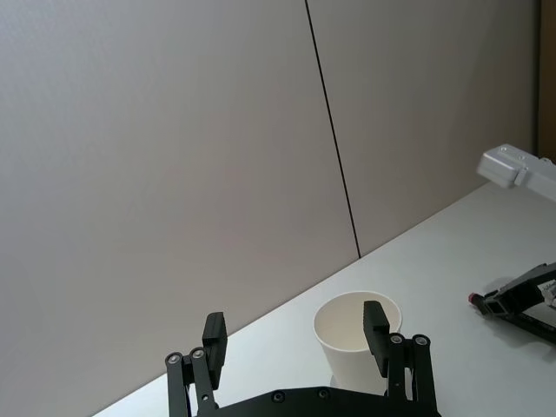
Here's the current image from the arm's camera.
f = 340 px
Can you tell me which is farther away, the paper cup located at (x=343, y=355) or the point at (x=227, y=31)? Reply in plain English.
Looking at the paper cup located at (x=343, y=355) and the point at (x=227, y=31), the one further back is the point at (x=227, y=31).
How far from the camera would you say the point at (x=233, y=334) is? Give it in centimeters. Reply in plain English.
Measured from the camera, the point at (x=233, y=334) is 51.1 centimeters away.
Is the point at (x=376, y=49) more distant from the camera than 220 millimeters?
Yep.
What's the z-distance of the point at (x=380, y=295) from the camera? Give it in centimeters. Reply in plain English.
The distance between the lens and the point at (x=380, y=295) is 34.8 centimeters.
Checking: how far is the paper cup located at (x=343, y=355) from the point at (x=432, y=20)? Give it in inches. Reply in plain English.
distance from the paper cup located at (x=343, y=355) to the point at (x=432, y=20) is roughly 22.2 inches
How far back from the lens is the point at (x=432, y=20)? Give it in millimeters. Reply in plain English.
The estimated depth of the point at (x=432, y=20) from the camera is 579 millimeters.
